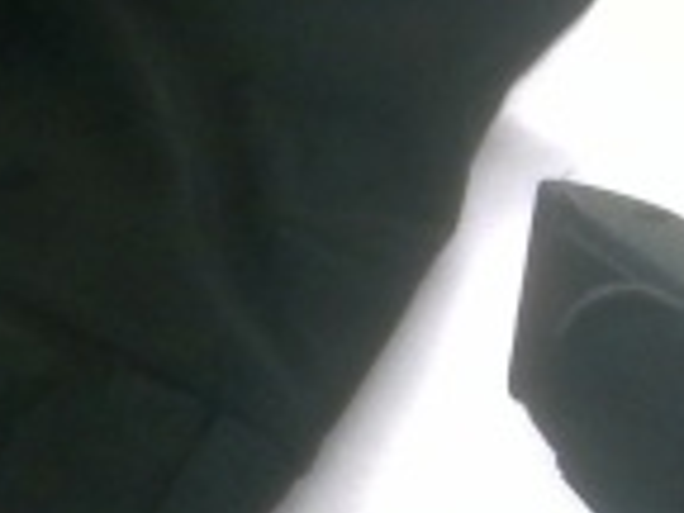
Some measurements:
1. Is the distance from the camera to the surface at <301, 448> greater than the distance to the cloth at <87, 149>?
no
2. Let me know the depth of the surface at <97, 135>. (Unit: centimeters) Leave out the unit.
23.9
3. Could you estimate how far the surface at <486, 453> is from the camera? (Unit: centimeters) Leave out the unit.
19.0
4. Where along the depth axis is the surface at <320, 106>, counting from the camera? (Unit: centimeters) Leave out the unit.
24.3
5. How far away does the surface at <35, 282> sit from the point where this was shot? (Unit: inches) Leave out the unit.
8.3
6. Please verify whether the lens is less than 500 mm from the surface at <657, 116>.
yes
